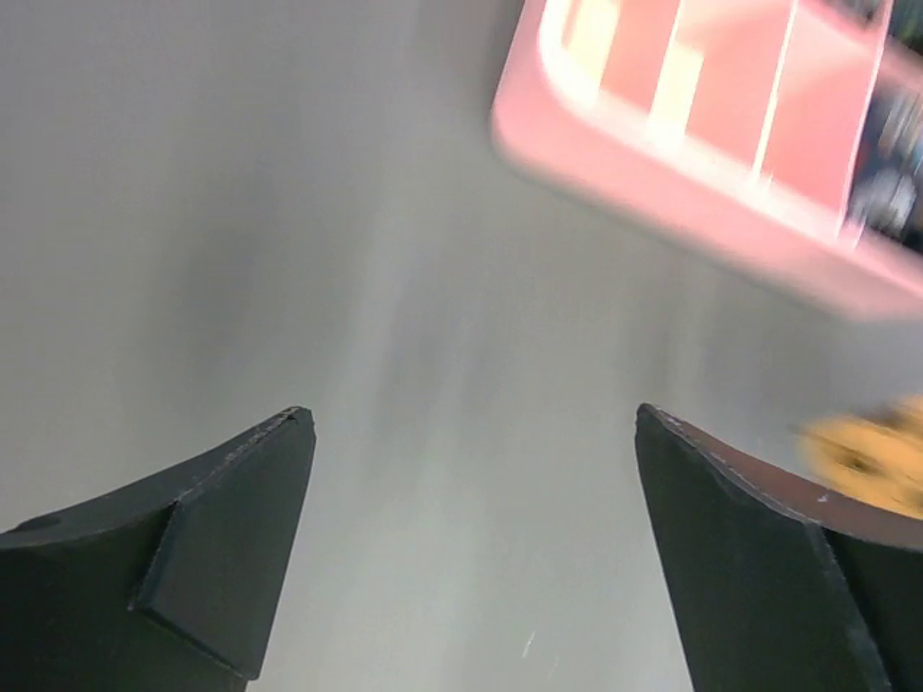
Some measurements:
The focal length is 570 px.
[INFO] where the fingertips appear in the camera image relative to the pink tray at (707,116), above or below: below
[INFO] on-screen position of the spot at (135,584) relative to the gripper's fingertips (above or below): below
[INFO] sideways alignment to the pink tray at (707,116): 13.3cm right
